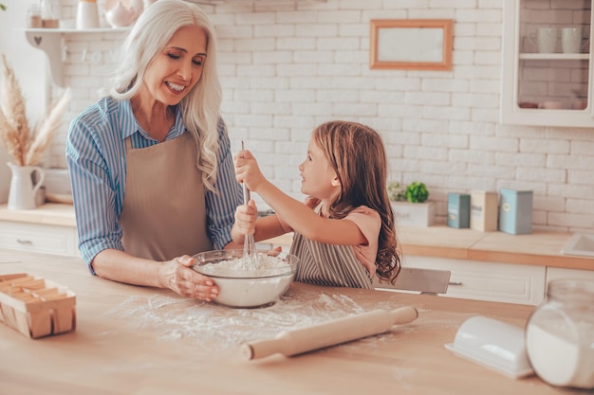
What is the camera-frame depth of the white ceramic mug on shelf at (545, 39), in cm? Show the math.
Edges: (546, 26), (546, 53)
Physical size across the line of sight ~ 13.2 cm
Size in pixels = 53 - 26 = 27 px
Focal length ~ 740 px
Distance from the camera = focal length * physical size / size in pixels = 740 * 13.2 / 27 = 361.8 cm
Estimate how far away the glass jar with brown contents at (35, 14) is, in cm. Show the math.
Edges: (33, 3), (34, 28)
Physical size across the line of sight ~ 15.0 cm
Size in pixels = sqrt((34 - 33)**2 + (28 - 3)**2) = 25 px
Distance from the camera = focal length * physical size / size in pixels = 740 * 15.0 / 25 = 444.0 cm
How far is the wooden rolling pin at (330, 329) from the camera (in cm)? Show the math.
Edges: (244, 355), (418, 310)
Physical size across the line of sight ~ 39.7 cm
Size in pixels = sqrt((418 - 244)**2 + (355 - 310)**2) = 180 px
Distance from the camera = focal length * physical size / size in pixels = 740 * 39.7 / 180 = 163.2 cm
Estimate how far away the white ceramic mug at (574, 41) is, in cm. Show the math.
Edges: (561, 40), (588, 40)
Physical size across the line of sight ~ 13.2 cm
Size in pixels = 588 - 561 = 27 px
Distance from the camera = focal length * physical size / size in pixels = 740 * 13.2 / 27 = 361.8 cm
